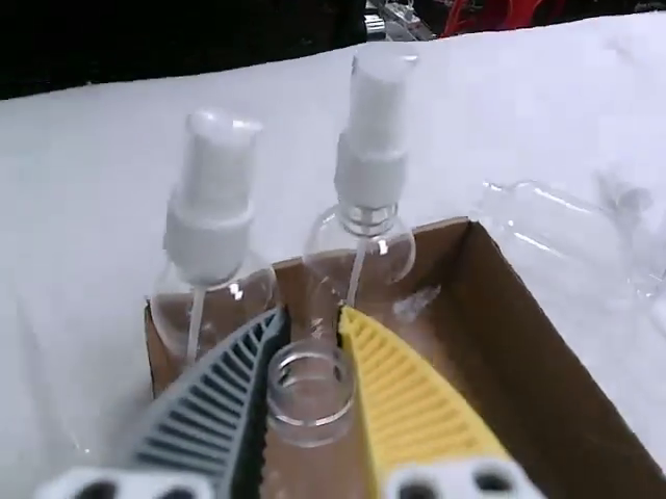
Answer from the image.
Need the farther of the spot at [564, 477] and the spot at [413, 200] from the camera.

the spot at [413, 200]

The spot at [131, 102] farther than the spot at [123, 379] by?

Roughly 7.3 inches farther from the camera.

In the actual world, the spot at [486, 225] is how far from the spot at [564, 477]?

Estimated: 6.9 inches.

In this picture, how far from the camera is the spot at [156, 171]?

About 14.3 inches.

